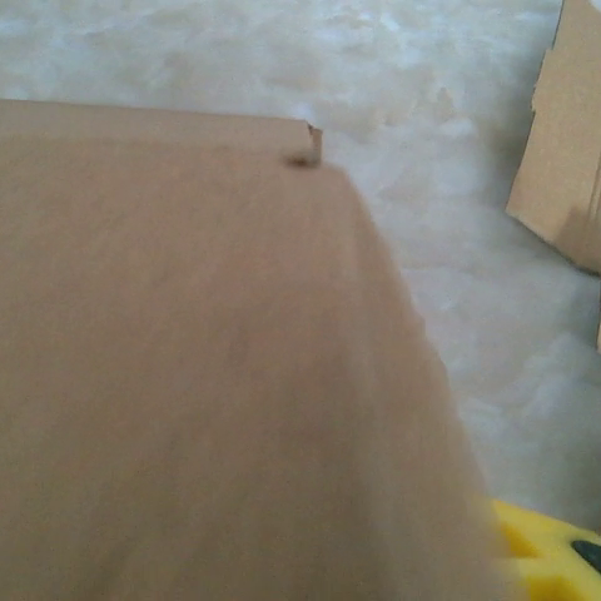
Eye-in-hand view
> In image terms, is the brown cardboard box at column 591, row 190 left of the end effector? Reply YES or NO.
NO
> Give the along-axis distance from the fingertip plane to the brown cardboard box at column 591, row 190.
16.8cm
